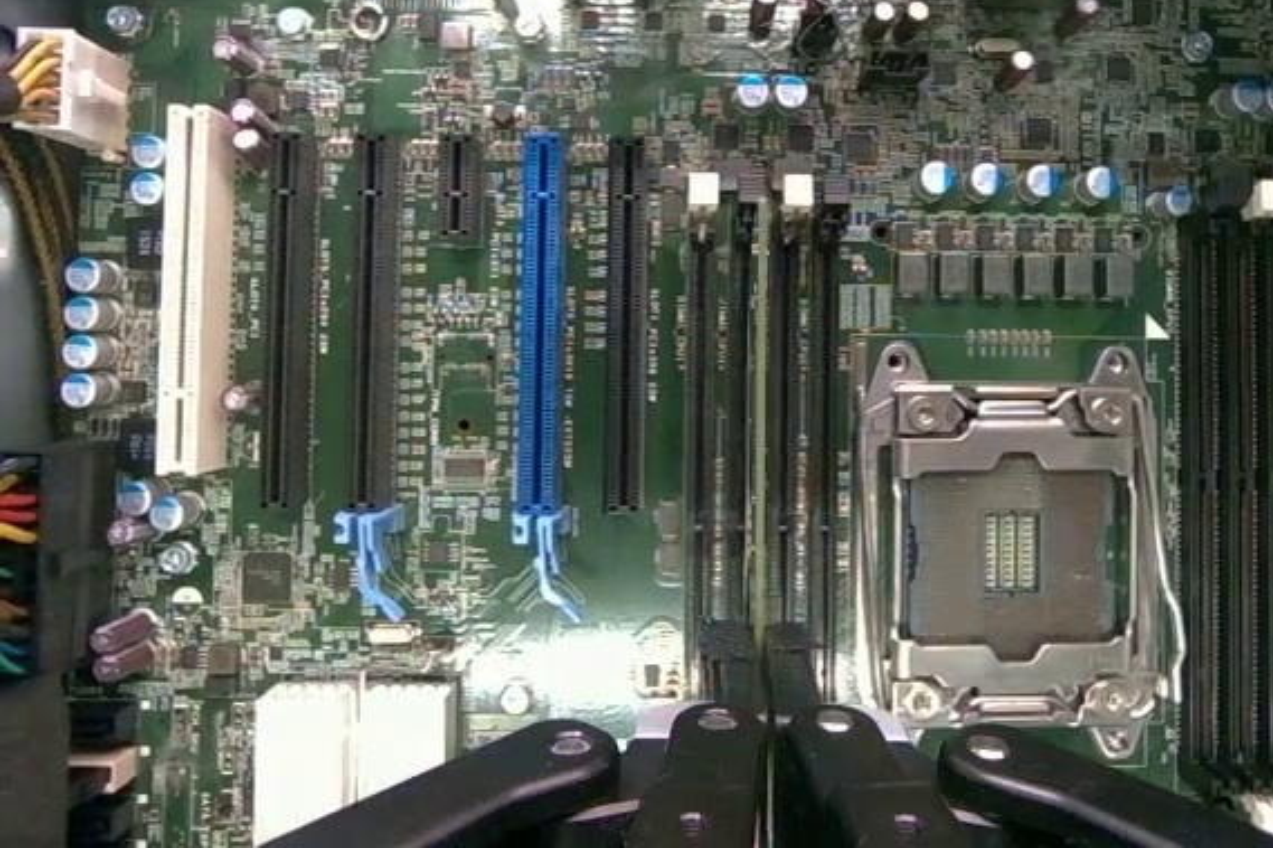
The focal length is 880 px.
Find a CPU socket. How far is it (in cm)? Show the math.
Pixel: (1016, 600)
Edges: (855, 547), (1166, 553)
Size in the image = √((1166 − 855)² + (553 − 547)²) = 311 px
Physical size ≈ 7.8 cm
Depth = focal length × physical size / size in the image = 880 × 7.8 / 311 = 22.1 cm
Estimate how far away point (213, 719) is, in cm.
21.4
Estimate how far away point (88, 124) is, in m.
0.203
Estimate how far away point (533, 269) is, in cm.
21.3
